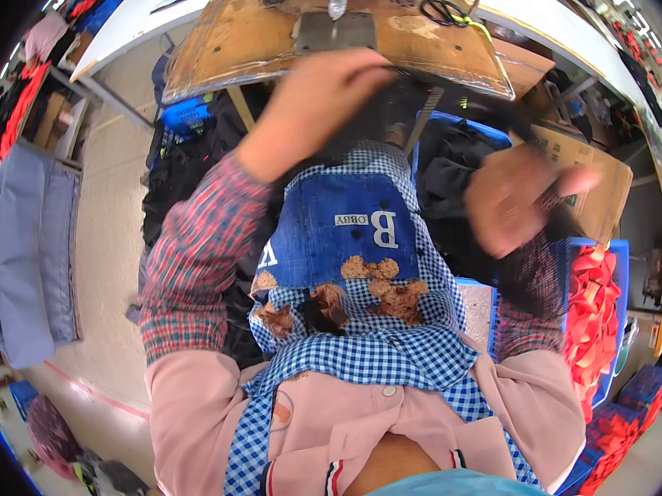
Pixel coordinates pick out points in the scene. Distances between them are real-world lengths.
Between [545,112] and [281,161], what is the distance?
4.834ft

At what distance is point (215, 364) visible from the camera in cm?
20.0

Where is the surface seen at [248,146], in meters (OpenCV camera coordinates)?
(-0.063, -0.077, 0.176)

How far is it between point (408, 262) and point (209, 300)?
12.37 inches

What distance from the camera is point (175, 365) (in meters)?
0.180

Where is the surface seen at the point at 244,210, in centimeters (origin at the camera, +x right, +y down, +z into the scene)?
(-7.1, -3.0, 19.8)

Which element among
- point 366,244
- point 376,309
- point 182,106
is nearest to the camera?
point 376,309

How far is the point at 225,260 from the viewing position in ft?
0.751

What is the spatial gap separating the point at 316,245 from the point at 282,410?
0.272 m

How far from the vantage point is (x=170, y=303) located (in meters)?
0.219

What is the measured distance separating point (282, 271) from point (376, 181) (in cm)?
22.1

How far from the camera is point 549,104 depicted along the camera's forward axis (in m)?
0.809

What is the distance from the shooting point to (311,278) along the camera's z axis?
0.405 m

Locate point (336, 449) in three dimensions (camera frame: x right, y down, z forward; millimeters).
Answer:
(1, 135, 131)

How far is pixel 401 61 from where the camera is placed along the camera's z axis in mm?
301

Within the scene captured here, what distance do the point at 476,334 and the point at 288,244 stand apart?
41.58 inches

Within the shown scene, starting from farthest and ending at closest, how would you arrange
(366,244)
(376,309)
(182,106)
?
(182,106) → (366,244) → (376,309)

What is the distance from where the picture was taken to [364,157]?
0.417 metres

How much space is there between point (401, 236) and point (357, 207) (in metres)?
0.089

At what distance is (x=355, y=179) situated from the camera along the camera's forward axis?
406 millimetres

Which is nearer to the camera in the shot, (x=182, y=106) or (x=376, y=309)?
(x=376, y=309)
